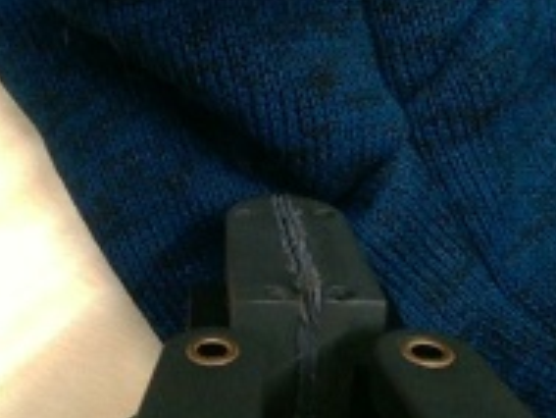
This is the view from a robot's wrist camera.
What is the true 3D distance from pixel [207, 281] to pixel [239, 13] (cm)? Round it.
5 centimetres
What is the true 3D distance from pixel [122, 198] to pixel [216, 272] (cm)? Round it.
2 centimetres
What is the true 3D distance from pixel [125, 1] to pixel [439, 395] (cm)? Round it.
7 centimetres
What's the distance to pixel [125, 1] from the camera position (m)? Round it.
0.10 metres
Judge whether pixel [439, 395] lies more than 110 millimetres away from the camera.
No
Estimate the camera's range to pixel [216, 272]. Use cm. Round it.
9 centimetres
